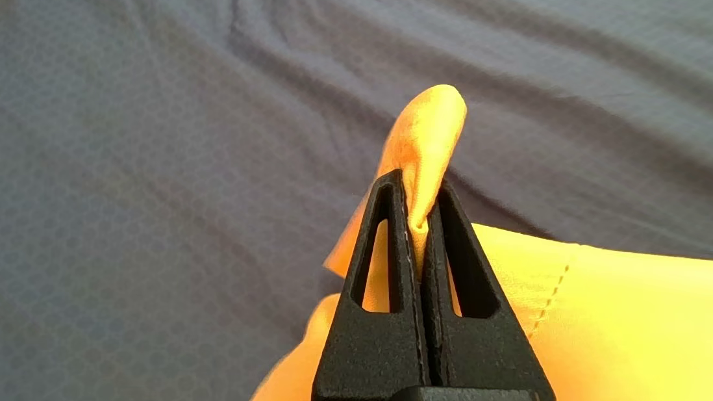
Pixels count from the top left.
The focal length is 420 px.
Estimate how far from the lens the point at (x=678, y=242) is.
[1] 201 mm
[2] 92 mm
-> 1
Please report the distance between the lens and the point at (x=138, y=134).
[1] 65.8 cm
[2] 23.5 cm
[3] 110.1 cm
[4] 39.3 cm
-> 2
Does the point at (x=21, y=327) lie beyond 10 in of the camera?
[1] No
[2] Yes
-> 1
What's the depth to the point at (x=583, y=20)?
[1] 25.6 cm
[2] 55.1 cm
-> 1
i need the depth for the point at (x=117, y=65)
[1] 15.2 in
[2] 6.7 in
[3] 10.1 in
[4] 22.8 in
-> 3
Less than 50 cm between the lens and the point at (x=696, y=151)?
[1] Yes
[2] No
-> 1
